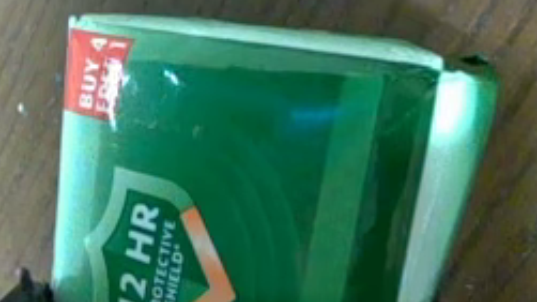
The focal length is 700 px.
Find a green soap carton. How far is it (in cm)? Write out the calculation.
Position in the image: (249, 238)
Edge pixels: (55, 242), (445, 268)
Span in pixels = sqrt((445 - 55)^2 + (268 - 242)^2) = 391 px
Actual span ≈ 4.6 cm
Depth = focal length * actual span / span in pixels = 700 * 4.6 / 391 = 8.2 cm
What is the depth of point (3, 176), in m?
0.132
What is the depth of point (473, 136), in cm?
7.2
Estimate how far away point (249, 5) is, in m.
0.108
